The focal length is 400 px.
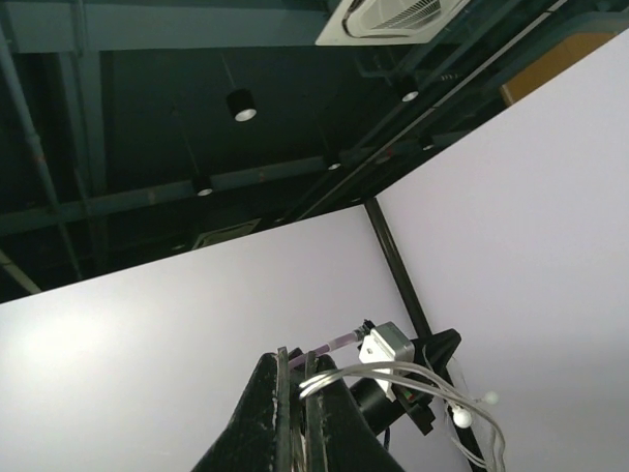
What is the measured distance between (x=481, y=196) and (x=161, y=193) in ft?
10.985

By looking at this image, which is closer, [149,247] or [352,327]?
[352,327]

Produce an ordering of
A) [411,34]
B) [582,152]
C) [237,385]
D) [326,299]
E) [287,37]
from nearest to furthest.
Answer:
[582,152]
[237,385]
[326,299]
[287,37]
[411,34]

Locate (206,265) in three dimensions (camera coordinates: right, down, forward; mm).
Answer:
(-243, 66, 905)

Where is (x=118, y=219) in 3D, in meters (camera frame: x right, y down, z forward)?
(-1.936, -0.158, 3.935)

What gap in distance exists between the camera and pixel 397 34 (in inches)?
101.26

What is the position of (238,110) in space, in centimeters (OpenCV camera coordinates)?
(-52.2, -86.1, 275.0)

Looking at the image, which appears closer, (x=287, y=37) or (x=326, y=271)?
(x=326, y=271)

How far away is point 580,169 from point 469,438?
2.423 feet

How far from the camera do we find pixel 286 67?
2.953 m

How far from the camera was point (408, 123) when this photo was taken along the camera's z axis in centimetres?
426.8

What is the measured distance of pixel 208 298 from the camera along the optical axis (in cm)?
88.5

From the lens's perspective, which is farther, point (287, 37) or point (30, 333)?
point (287, 37)

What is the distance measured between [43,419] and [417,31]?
9.145ft

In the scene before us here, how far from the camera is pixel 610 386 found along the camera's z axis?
726 millimetres

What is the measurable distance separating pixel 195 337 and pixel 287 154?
3.393 m

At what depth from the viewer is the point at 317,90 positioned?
333.9cm

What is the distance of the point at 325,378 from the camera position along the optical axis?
77 millimetres

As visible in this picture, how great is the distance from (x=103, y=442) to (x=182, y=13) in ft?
6.564

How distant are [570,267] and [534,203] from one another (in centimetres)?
13.2

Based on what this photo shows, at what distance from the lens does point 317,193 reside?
500.0 centimetres

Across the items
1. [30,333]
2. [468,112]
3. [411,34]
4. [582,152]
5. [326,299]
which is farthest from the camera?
[468,112]

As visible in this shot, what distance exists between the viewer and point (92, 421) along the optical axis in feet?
2.393
